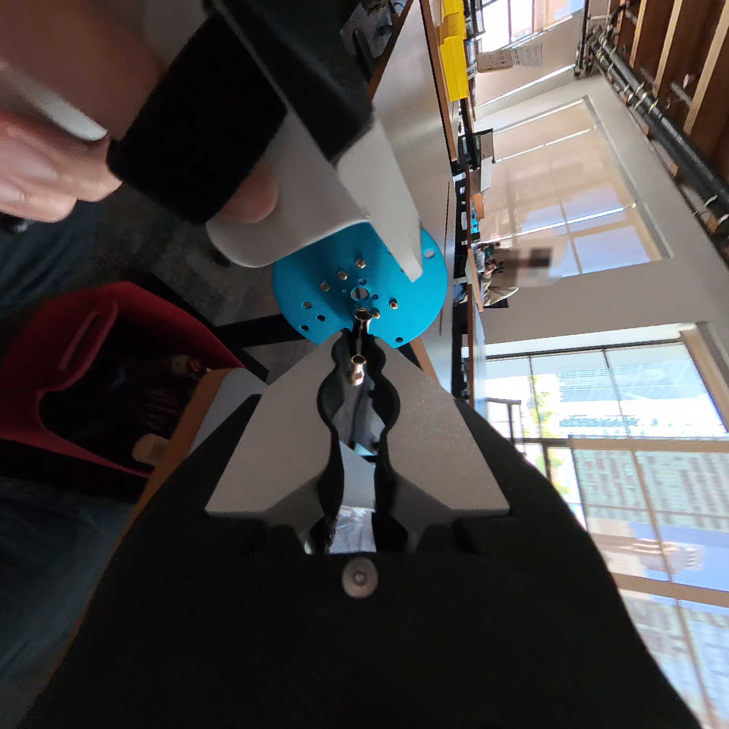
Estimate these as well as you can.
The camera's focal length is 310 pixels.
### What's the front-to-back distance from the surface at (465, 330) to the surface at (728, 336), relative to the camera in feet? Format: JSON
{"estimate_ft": 3.2}

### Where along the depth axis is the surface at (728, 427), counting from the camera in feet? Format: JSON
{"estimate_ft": 9.0}

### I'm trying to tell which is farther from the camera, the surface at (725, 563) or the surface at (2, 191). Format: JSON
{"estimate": "surface at (725, 563)"}

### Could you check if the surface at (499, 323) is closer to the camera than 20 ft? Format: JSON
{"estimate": true}

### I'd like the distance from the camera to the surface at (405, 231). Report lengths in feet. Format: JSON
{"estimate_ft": 0.3}

